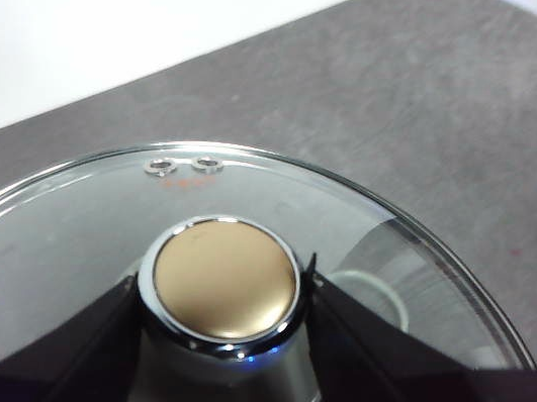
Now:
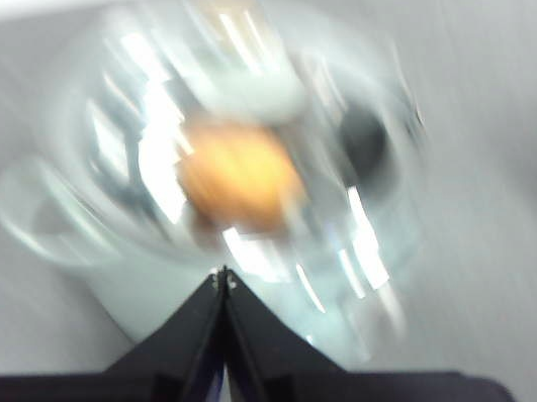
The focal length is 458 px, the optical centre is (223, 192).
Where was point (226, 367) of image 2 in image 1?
on the gripper
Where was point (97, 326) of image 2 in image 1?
out of view
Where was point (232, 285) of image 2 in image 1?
on the gripper
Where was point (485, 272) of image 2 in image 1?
out of view
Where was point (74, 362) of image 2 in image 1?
out of view
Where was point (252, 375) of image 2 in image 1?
on the gripper
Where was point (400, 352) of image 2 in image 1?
out of view
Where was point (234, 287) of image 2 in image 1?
on the gripper
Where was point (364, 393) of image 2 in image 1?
on the gripper
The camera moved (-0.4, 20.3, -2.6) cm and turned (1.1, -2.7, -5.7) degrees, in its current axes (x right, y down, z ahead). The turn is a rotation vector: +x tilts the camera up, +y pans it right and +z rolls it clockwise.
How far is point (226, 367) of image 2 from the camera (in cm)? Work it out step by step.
Match in image 1: it moves with the camera, so can't triangulate
Depth by eye ≈ 11.8 cm
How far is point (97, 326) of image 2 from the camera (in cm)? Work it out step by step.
Match in image 1: out of view, so can't triangulate
Depth by eye ≈ 33.7 cm
